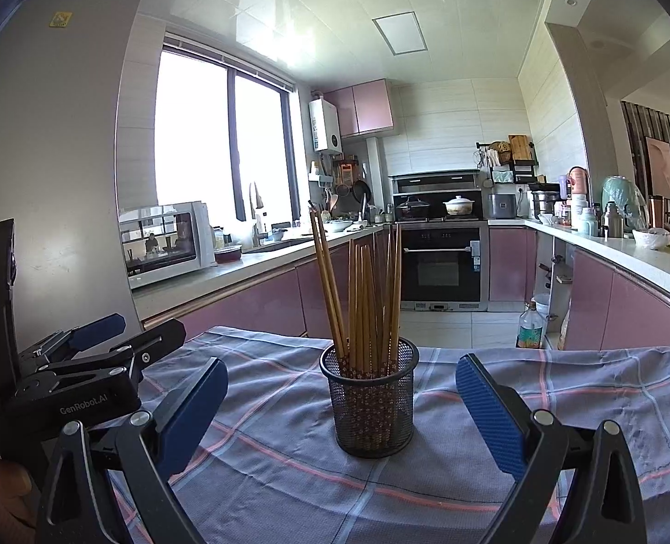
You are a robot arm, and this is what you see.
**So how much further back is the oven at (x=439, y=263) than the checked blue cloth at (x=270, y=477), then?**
2.130 m

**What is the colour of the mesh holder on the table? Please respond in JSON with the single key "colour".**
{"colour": "black"}

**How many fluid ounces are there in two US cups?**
16 fluid ounces

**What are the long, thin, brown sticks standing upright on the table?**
They are chopsticks.

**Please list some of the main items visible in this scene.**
Chopsticks, mesh holder, tablecloth, oven, cabinets, window

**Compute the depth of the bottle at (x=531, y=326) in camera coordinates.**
1.427 m

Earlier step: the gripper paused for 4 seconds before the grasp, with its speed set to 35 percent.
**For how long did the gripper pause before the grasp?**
4 seconds

